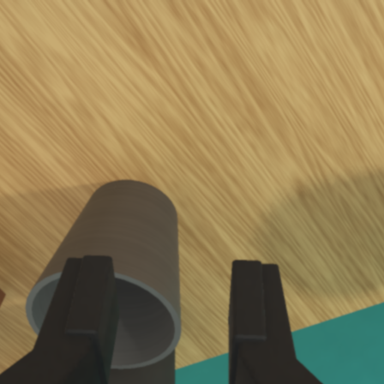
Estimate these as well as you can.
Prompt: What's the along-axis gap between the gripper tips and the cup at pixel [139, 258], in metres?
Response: Looks like 0.084 m.

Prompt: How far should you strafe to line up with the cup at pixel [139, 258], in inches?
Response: 0.9 in left, roughly.

